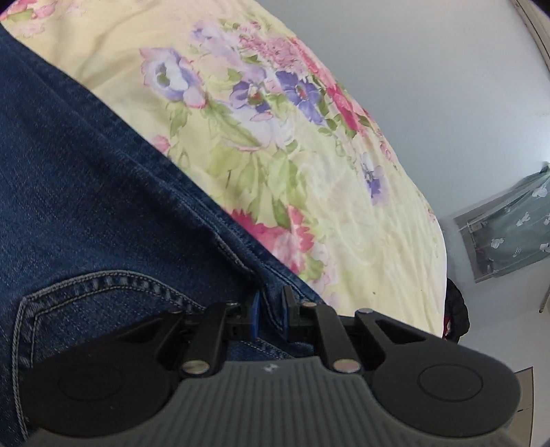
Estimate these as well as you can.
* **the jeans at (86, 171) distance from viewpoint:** 9.9 centimeters
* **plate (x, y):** plate not visible
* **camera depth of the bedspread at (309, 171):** 25.7 centimeters
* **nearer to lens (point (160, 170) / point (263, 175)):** point (160, 170)
